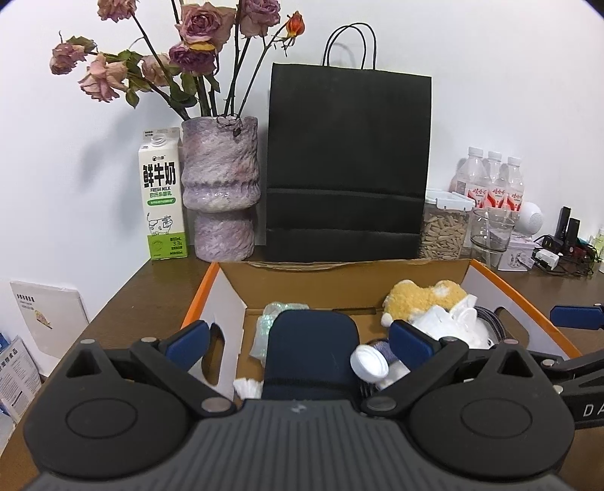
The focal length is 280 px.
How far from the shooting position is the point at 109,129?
46.9 centimetres

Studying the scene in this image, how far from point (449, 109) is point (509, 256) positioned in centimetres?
31.9

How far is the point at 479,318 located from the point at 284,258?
30.9 centimetres

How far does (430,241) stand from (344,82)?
0.304 m

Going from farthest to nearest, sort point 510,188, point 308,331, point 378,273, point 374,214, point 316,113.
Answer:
point 510,188 → point 374,214 → point 316,113 → point 378,273 → point 308,331

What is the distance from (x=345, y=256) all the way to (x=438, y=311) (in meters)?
0.245

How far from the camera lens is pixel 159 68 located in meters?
0.346

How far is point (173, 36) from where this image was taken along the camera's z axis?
0.396 meters

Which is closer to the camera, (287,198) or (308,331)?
(308,331)

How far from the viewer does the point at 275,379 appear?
0.604 feet

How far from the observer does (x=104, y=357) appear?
0.071 meters

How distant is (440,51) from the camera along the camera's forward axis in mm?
413

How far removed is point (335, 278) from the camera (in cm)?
32.2

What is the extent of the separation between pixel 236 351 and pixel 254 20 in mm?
391

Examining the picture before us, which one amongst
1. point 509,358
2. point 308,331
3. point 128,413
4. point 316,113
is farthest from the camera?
point 316,113

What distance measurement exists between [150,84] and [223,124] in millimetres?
134

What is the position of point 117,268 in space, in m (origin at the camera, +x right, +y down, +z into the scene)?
(-0.451, 0.038, 0.594)

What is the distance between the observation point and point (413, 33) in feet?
1.320

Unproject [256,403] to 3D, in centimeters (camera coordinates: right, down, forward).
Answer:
(-1.0, 3.5, 5.9)

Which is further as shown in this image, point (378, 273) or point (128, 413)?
point (378, 273)

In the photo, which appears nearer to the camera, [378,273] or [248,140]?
[378,273]

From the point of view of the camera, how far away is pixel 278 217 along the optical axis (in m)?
0.437

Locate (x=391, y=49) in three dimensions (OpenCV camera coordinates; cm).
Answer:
(17.7, -39.3, 42.1)
